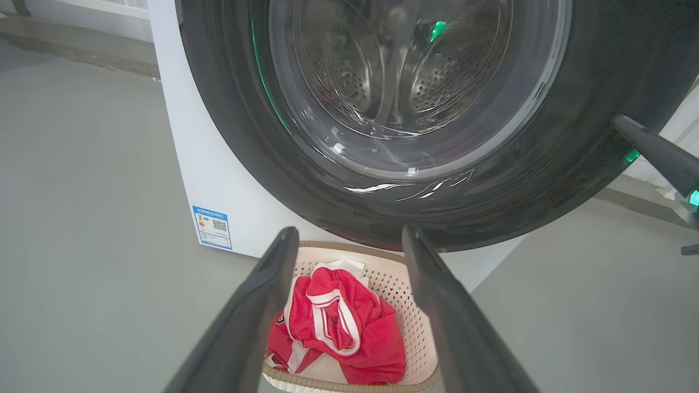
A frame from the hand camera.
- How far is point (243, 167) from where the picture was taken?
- ~0.441 m
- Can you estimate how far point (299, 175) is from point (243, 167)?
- ~0.113 m
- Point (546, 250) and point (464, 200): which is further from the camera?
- Point (546, 250)
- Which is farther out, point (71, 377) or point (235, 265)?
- Point (235, 265)
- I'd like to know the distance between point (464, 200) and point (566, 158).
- ~0.128 m
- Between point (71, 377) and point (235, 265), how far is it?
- ~0.306 m
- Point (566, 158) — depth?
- ~0.308 m
